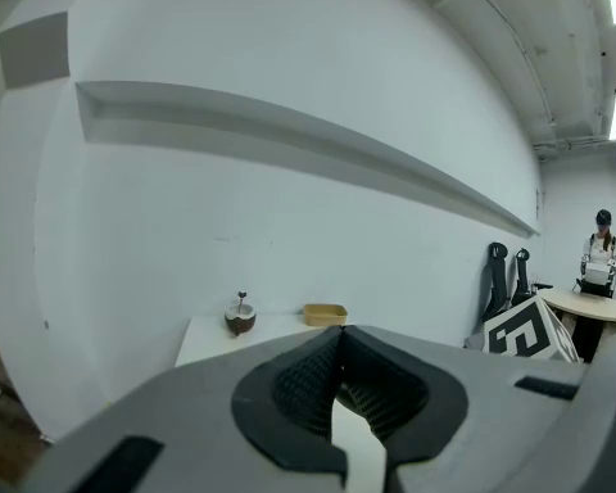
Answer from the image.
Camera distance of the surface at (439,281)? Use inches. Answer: 46.4 in
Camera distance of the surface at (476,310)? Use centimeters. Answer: 149.0 cm
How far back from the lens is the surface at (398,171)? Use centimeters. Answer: 94.7 cm
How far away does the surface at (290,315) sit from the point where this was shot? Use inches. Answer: 32.5 in
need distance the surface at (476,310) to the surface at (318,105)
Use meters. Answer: 2.223 m
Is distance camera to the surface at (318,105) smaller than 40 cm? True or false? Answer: False
